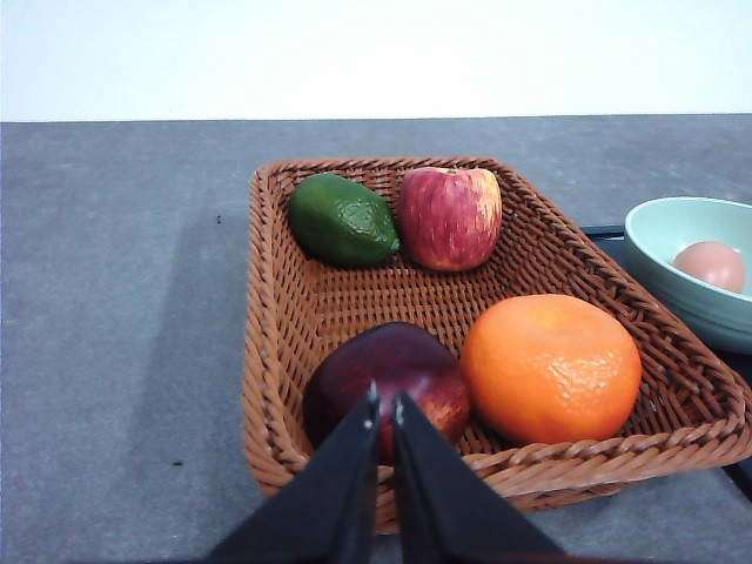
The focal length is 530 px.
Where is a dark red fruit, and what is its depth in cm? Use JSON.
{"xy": [395, 371], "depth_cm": 20.2}
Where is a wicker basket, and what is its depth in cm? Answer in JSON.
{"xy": [275, 340], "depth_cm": 22.5}
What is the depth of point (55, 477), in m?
0.236
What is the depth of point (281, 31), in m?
0.640
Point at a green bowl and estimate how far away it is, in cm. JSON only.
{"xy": [669, 242], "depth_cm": 38.0}
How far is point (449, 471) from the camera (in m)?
0.089
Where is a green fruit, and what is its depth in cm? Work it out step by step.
Position in the image: (340, 221)
Opposite edges: (290, 202), (401, 247)
Span in the image = sqrt((401 - 290)**2 + (247 - 202)**2) = 120 px
True span ~ 8.1 cm
Distance = focal length * true span / span in the image = 530 * 8.1 / 120 = 35.8 cm
